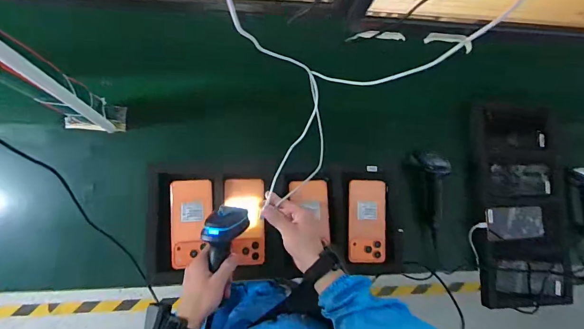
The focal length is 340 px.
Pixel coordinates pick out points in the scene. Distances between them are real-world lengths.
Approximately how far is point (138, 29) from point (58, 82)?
0.550 ft

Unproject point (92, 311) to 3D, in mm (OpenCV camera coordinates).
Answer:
(-821, 606, 1397)

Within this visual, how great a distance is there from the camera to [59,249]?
0.72 meters

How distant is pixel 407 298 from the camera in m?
1.37

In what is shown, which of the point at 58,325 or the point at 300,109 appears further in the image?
the point at 58,325

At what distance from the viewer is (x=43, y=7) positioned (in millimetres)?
544

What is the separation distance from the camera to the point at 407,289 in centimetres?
137.6

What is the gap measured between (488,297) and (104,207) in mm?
870

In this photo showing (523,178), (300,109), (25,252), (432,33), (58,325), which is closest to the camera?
(432,33)

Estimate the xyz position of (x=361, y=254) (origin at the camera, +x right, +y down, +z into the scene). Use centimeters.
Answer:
(13.4, 17.5, 65.9)

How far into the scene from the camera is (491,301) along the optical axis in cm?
74.9

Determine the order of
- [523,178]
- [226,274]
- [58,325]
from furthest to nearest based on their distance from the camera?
[58,325] > [523,178] > [226,274]

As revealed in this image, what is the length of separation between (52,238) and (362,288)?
0.65 meters

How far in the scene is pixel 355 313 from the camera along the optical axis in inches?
18.32

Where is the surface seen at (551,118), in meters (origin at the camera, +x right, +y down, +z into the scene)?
(0.662, -0.118, 0.864)

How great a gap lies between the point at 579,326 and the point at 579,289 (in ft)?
0.48

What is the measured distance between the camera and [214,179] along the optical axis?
65.5 cm

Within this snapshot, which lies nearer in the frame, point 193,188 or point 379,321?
point 379,321

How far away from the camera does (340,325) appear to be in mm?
470

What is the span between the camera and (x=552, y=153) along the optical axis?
810mm

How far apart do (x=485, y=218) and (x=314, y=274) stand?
473mm

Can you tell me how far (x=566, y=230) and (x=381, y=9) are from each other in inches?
29.87
